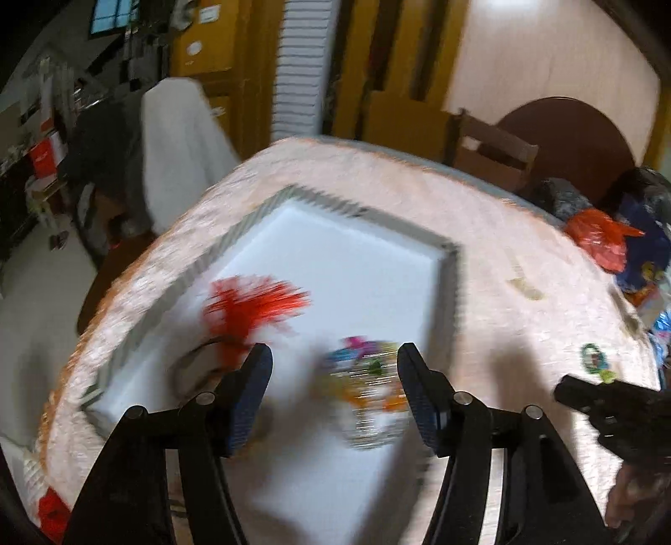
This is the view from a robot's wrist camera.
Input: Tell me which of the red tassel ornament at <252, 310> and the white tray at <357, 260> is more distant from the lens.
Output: the white tray
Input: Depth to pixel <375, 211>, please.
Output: 0.293 m
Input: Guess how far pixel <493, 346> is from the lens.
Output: 0.228 m
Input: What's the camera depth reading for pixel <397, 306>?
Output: 0.243 m
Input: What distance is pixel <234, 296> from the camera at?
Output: 0.220 m
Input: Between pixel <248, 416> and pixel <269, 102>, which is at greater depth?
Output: pixel <269, 102>
